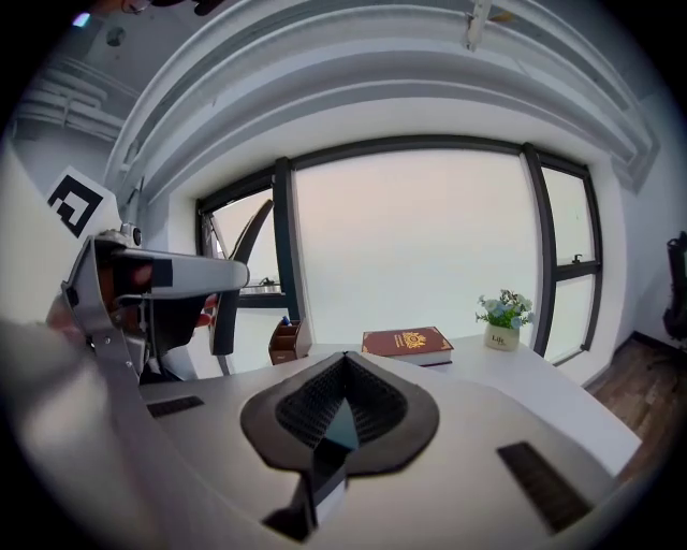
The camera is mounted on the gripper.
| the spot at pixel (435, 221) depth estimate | 0.801 m |
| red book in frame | Yes |
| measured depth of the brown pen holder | 0.499 m |
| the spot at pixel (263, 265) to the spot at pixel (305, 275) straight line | 0.385 m |
